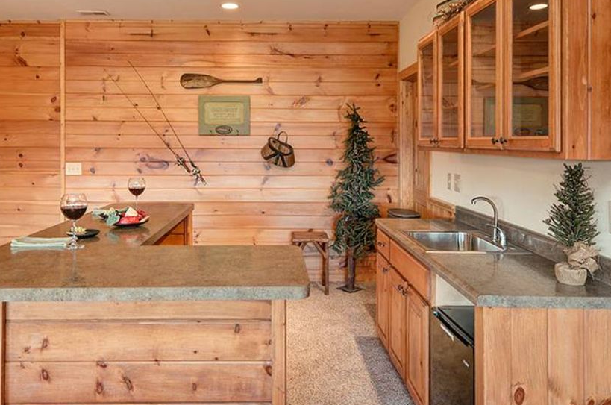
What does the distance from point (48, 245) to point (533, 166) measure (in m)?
2.31

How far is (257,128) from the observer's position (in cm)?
462

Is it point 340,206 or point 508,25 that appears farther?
point 340,206

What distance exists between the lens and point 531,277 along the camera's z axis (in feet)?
6.38

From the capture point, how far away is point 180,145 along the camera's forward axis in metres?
4.57

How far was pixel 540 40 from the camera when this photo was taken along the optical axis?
1.81 m

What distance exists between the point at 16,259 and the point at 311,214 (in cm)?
326

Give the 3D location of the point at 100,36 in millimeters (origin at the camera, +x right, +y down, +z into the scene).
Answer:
(-2062, -1670, 4405)

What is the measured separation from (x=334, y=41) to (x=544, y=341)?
361 cm

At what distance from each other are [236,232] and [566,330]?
3.39 m

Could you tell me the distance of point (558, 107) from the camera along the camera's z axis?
1713 millimetres

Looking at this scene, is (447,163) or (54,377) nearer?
(54,377)

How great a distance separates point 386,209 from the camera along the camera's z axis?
4762 mm

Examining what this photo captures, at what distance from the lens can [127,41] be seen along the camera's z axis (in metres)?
4.44

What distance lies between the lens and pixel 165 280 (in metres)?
1.51

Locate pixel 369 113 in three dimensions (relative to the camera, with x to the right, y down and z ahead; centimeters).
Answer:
(63, -90, 471)

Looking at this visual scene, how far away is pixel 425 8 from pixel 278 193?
2161mm

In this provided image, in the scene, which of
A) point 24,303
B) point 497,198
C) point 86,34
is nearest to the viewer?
point 24,303

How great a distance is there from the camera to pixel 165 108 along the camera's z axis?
4527 mm

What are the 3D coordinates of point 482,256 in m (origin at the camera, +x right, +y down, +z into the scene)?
(0.81, 0.24, 2.26)

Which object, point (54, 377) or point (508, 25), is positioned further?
point (508, 25)

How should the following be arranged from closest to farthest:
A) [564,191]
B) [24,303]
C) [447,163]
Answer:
[24,303] < [564,191] < [447,163]

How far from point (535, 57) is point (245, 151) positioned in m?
3.17
